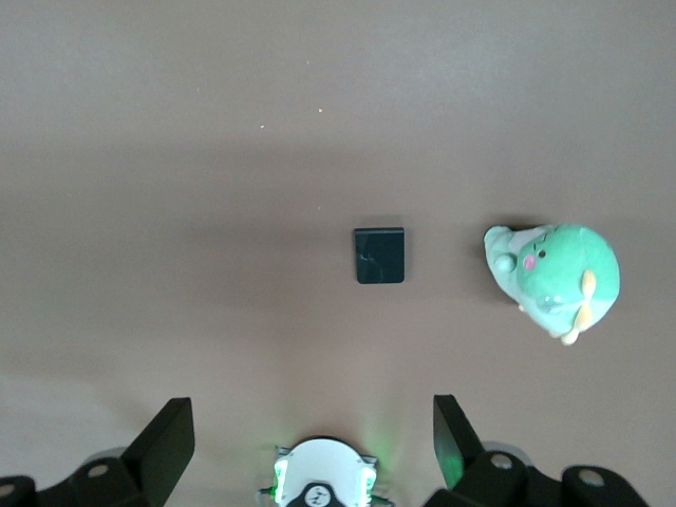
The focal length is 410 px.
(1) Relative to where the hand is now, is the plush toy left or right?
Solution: right
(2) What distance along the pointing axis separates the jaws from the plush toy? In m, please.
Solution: 0.262 metres
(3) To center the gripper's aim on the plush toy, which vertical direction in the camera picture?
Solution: up
